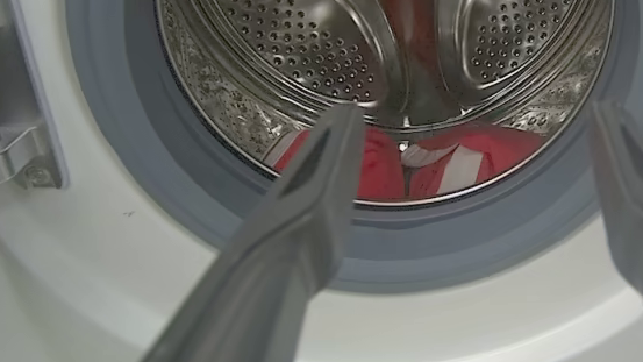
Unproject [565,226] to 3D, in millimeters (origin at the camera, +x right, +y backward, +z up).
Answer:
(160, -370, -34)

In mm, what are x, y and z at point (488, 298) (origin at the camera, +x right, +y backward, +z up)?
(119, -420, -87)

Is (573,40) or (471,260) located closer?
(471,260)

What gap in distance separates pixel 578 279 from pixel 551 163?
86 millimetres

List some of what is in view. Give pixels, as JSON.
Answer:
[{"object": "porthole", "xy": [471, 118]}]

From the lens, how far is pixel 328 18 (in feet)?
2.385

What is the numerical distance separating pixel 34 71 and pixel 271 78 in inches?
17.03

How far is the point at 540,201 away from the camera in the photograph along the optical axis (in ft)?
1.263

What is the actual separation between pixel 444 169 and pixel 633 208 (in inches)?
19.90

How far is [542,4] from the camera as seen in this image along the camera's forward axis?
67.8cm

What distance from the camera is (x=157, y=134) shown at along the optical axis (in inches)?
14.81

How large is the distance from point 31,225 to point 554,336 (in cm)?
35.5

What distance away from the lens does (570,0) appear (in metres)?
0.669

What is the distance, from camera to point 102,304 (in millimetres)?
437

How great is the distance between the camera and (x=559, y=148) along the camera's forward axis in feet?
1.342

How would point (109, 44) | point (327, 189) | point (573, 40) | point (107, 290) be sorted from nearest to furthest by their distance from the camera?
1. point (327, 189)
2. point (109, 44)
3. point (107, 290)
4. point (573, 40)

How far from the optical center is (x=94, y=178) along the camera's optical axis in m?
0.397
